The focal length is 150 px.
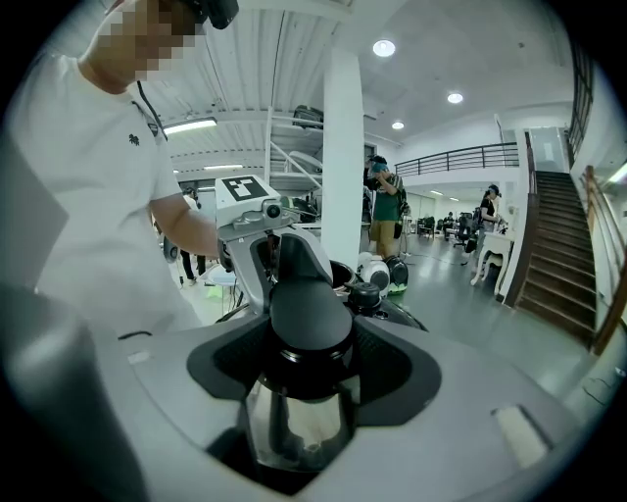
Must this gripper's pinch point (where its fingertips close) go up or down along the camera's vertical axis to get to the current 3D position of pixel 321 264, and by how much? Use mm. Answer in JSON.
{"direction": "up", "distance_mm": 31}

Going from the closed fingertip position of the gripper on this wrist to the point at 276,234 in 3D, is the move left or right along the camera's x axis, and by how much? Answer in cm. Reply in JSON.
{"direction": "left", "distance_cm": 4.3}

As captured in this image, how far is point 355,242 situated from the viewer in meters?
1.130

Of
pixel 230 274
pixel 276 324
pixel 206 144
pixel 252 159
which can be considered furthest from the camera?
pixel 252 159

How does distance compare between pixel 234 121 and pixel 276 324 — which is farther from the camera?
pixel 234 121

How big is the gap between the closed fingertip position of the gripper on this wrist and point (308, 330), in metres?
0.016

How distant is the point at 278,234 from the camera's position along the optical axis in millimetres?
193

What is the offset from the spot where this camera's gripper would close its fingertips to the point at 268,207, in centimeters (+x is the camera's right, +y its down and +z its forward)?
(-5.2, -10.2, 7.8)

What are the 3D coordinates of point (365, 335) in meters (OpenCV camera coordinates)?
(0.033, 0.058, 0.083)

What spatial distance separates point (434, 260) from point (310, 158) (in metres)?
3.134

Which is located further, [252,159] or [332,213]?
[252,159]

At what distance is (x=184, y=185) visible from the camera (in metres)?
4.691

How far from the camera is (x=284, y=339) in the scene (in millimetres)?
84

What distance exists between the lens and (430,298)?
1.377m

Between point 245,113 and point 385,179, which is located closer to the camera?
point 385,179

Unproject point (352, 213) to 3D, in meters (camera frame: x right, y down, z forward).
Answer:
(0.283, -0.240, 1.076)

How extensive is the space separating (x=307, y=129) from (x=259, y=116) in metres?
1.734

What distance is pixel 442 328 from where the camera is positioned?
93.5 cm

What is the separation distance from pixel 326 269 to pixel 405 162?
27.327 ft

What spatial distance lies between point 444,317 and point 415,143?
24.815 feet

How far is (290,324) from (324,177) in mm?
1182

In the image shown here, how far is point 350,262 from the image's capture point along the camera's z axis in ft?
3.819

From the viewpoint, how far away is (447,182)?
4.369 metres

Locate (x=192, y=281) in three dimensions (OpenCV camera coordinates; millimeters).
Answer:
(-1958, 589, 1960)

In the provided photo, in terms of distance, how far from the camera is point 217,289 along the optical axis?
1787 mm

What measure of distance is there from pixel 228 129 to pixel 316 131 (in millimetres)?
2689

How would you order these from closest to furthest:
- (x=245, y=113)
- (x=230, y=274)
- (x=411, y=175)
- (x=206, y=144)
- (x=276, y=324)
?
(x=276, y=324) < (x=230, y=274) < (x=245, y=113) < (x=206, y=144) < (x=411, y=175)
